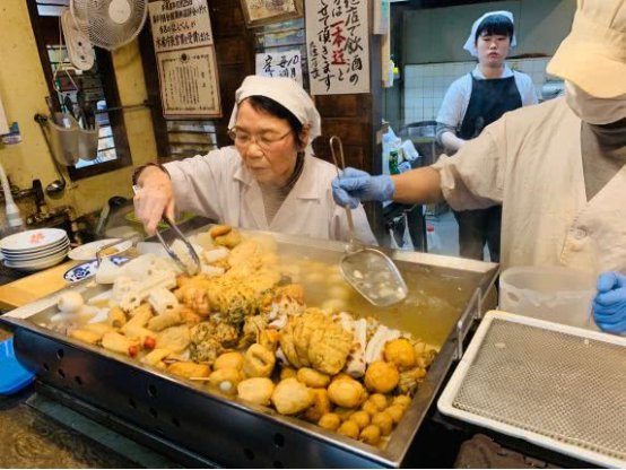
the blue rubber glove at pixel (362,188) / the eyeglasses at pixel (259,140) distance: 0.28 m
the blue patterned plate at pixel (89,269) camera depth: 1.53 m
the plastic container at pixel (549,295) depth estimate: 0.99 m
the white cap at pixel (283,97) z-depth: 1.44 m
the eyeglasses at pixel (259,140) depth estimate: 1.45 m
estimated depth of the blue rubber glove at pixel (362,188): 1.40 m
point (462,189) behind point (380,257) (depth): 0.24 m
